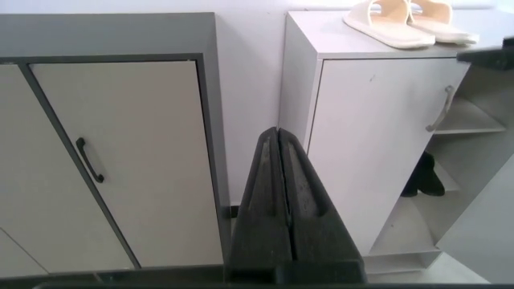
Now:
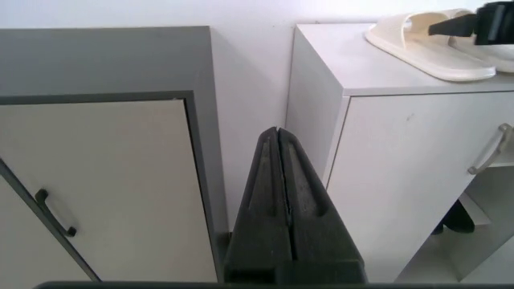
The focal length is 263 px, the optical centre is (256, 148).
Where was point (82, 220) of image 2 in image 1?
[110, 171]
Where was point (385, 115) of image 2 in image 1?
[353, 76]
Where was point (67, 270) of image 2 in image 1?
[93, 218]
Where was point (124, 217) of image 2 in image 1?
[144, 165]
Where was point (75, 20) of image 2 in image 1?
[103, 7]
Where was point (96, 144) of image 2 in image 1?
[126, 97]
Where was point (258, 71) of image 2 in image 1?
[255, 52]
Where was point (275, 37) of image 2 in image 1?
[270, 23]
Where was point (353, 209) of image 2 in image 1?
[333, 162]
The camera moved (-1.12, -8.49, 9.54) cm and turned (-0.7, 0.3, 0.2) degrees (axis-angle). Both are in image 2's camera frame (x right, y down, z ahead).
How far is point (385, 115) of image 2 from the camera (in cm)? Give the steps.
In image 1: (353, 76)
Lens distortion: small
With the camera's turn undone = (353, 76) rotated by (0.7, -0.3, -0.2) degrees = (352, 72)
Parallax in y = 72 - 115 = -43 px
Pixels from centre = 72 - 148 = -76 px
Depth = (focal length * move down - pixels from centre * move ahead) / parallax = (263 * (-8.49) - (-76) * 9.54) / (-43) = (-2232.87 - (-725.04)) / (-43) = -1507.83 / (-43) = 35.1 cm
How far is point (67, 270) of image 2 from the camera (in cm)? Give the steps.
In image 1: (93, 218)
Lens distortion: small
With the camera's turn undone = (93, 218) rotated by (0.7, -0.3, -0.2) degrees = (92, 215)
Parallax in y = 215 - 270 = -55 px
Pixels from centre = 215 - 148 = 67 px
Depth = (focal length * move down - pixels from centre * move ahead) / parallax = (263 * (-8.49) - 67 * 9.54) / (-55) = (-2232.87 - 639.18) / (-55) = -2872.05 / (-55) = 52.2 cm
